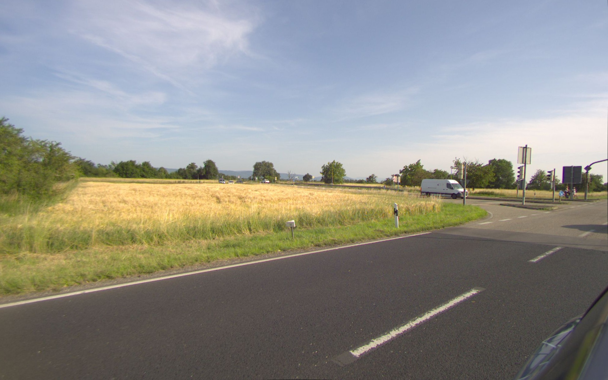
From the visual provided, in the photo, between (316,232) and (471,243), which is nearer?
(471,243)

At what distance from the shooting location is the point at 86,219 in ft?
34.7

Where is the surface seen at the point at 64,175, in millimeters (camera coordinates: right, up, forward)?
(-31770, 1348, 42450)

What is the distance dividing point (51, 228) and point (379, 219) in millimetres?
12543

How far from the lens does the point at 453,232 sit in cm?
1083

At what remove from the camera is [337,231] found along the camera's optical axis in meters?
10.5

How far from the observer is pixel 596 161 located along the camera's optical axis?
41308mm

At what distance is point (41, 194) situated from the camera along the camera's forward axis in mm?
14287

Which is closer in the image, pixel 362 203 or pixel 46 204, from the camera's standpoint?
pixel 46 204

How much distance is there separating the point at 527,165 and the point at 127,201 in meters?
32.5

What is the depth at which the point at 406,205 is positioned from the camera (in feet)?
59.7

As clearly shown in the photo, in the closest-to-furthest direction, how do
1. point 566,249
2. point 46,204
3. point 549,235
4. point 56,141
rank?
point 566,249
point 549,235
point 46,204
point 56,141

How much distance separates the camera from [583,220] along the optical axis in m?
15.6

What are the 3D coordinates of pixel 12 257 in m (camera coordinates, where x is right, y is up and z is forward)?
(-5.98, -1.43, 6.54)

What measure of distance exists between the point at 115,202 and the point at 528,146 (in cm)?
3322

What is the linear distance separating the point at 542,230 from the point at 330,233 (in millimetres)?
7960

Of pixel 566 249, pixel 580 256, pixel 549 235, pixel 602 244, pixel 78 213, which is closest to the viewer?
pixel 580 256

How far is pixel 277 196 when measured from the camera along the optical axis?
2287 centimetres

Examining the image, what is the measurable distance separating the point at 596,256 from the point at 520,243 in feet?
5.71

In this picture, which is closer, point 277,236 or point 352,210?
point 277,236

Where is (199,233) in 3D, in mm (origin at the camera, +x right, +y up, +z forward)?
(-3050, -1372, 9485)

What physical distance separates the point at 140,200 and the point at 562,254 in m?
17.2

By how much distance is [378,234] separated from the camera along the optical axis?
9814 mm
